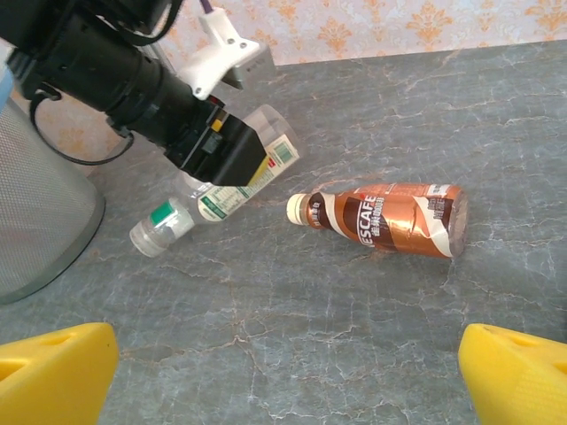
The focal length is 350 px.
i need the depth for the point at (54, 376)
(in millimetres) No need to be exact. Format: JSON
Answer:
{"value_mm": 71}
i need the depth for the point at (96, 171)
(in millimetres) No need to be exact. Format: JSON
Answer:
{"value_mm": 614}
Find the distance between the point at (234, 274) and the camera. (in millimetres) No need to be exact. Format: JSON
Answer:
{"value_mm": 361}
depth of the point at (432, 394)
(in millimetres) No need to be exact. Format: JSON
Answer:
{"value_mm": 236}
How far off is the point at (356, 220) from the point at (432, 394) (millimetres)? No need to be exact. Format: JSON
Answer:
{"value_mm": 137}
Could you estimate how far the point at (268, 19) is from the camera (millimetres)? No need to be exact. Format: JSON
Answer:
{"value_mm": 582}
